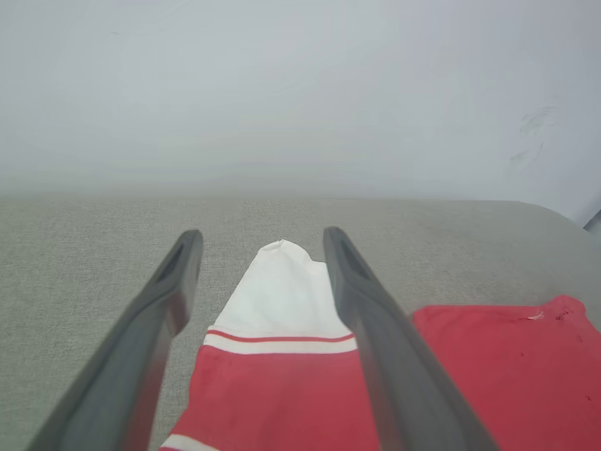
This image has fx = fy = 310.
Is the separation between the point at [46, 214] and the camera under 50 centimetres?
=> yep
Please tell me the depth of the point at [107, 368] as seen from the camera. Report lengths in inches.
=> ~2.3 inches
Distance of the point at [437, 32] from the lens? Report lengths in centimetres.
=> ~51.5 centimetres
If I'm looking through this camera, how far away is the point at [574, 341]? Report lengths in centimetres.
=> ~32.3 centimetres
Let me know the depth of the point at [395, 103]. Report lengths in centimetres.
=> ~58.4 centimetres
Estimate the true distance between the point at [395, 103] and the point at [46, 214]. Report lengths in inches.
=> ~23.0 inches
